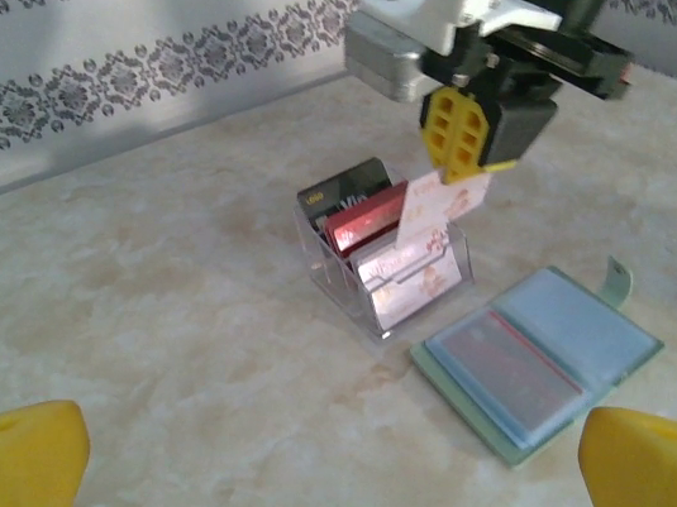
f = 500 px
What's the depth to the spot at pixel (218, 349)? I'd say 384 millimeters.
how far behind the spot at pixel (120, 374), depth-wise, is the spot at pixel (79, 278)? That's about 76 millimeters.
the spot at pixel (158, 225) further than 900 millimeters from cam no
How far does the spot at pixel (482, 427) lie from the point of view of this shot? Depth: 323 millimeters.
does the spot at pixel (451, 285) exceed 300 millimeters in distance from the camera yes
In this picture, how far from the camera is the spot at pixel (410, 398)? Looks like 348 millimeters.
